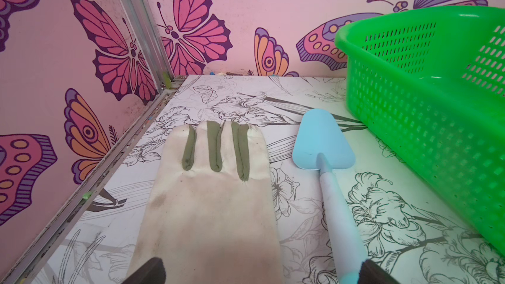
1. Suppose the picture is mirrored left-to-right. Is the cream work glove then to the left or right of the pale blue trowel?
right
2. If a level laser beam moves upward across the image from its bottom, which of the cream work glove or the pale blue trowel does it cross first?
the cream work glove
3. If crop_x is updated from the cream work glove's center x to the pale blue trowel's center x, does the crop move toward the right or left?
right
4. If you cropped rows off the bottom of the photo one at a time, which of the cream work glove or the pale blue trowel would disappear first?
the cream work glove
